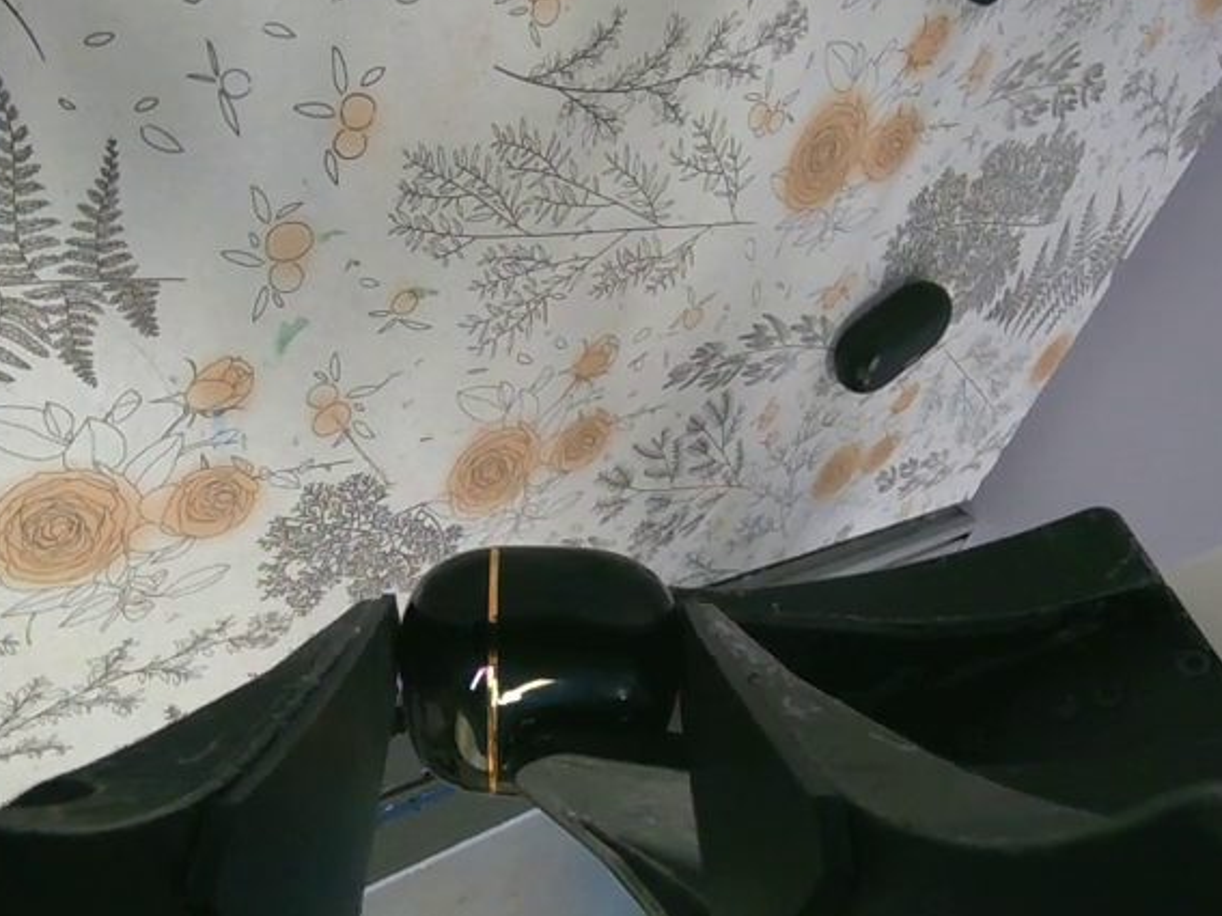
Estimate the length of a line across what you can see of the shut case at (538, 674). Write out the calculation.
Actual span ≈ 3.2 cm
Endpoints: (538, 546), (538, 757)
Span in the image = 757 - 546 = 211 px
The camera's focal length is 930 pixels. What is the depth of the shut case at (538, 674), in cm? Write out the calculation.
Depth = focal length · actual span / span in the image = 930 · 3.2 / 211 = 14.1 cm
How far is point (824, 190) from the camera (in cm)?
36.0
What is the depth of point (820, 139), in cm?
34.0
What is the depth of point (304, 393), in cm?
27.0
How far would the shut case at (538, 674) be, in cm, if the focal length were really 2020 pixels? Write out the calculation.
Depth = focal length · actual span / span in the image = 2020 · 3.2 / 211 = 30.6 cm
